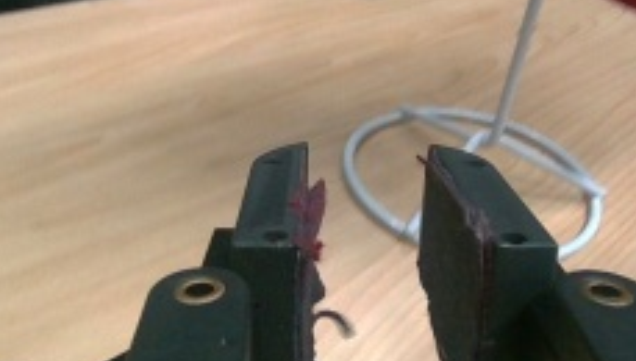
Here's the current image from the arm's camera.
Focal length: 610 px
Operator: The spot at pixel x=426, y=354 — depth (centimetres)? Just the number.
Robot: 23.3
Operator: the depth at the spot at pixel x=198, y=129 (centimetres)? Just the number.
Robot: 34.5
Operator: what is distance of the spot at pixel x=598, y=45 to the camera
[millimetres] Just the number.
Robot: 511
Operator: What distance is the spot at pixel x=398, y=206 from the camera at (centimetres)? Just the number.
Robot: 30.4
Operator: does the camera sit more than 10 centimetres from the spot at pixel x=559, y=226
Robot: yes
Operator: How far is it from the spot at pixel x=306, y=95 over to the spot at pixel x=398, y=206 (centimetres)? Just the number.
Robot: 12.0
